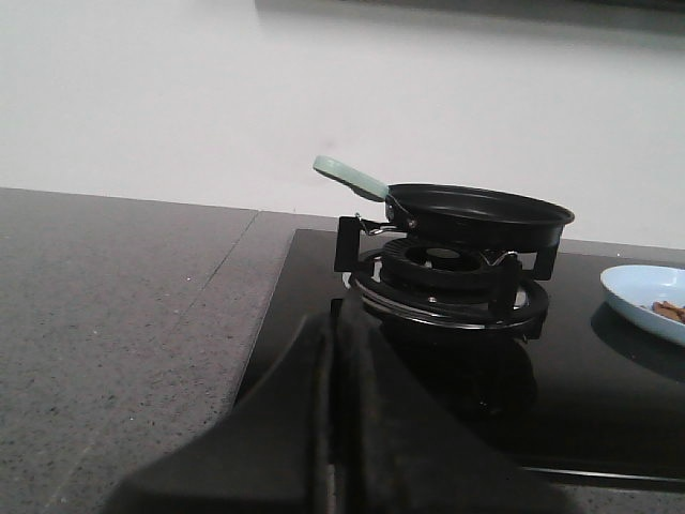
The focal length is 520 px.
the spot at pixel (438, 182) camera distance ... 74.1 centimeters.
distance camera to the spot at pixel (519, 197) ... 51.4 centimeters.
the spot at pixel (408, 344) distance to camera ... 37.6 centimeters.
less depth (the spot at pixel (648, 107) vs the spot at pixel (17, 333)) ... The spot at pixel (17, 333).
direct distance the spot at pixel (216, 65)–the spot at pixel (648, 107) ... 58.0 centimeters.
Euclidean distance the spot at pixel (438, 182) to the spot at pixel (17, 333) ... 54.2 centimeters.
